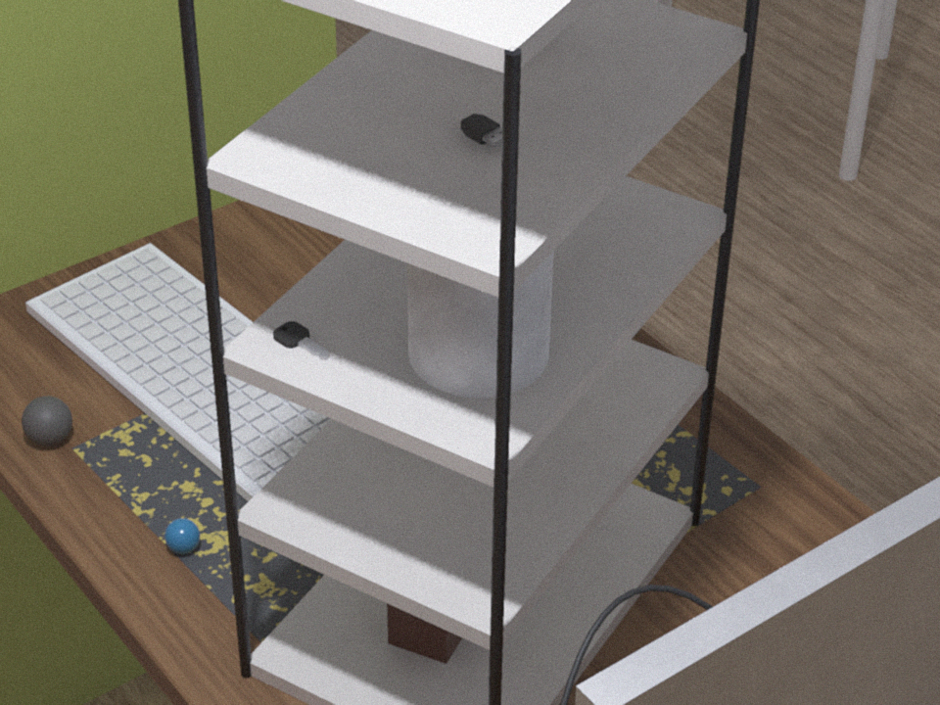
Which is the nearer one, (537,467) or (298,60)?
(537,467)

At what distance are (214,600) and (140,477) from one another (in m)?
0.149

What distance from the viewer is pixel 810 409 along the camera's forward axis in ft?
8.916

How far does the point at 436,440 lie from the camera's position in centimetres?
117.2

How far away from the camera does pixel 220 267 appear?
178.4cm

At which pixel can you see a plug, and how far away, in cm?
[482,129], 115.6 cm

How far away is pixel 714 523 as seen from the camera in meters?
1.540

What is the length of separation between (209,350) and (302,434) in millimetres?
133

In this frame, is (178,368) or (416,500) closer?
(416,500)

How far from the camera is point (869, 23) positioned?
2.961 metres

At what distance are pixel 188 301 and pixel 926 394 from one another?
1.345m

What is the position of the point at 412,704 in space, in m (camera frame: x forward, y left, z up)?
(1.380, 0.039, -0.242)

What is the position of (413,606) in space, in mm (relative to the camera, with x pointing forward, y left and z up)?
(1268, 36, -161)

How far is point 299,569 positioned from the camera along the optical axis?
1.497 metres

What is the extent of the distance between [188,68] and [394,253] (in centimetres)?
15.1

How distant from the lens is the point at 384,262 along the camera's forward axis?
130.4 centimetres

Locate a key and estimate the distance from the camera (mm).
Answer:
(298, 338), 1238 mm

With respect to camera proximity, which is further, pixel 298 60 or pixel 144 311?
pixel 298 60

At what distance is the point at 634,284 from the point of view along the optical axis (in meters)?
1.289
